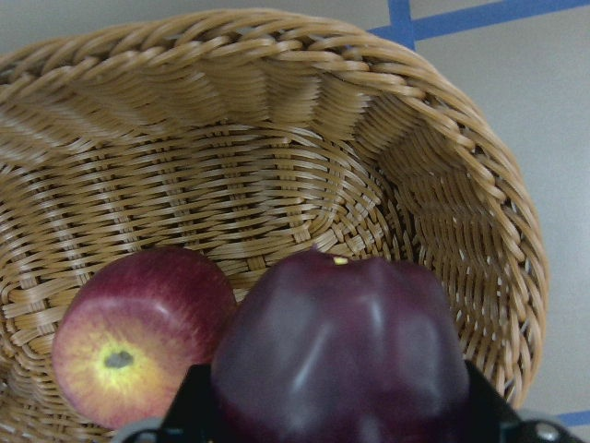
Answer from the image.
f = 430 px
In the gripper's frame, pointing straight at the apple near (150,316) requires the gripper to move up.
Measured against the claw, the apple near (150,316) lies left.
